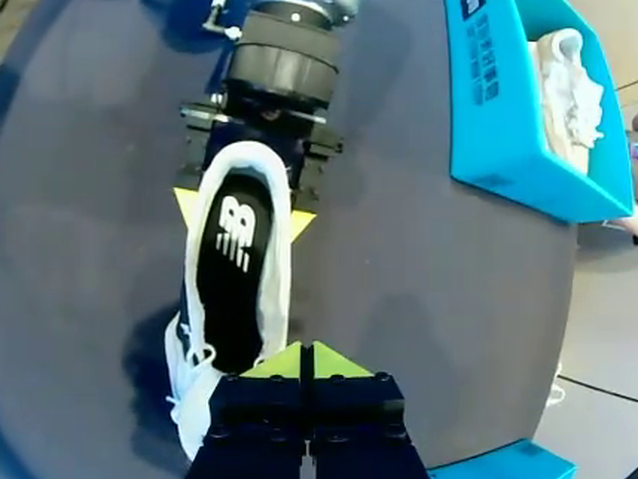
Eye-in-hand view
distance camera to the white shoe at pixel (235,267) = 25.5 centimetres
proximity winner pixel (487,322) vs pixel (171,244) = pixel (171,244)
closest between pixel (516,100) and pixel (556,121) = pixel (516,100)
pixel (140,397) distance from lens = 26.1 centimetres
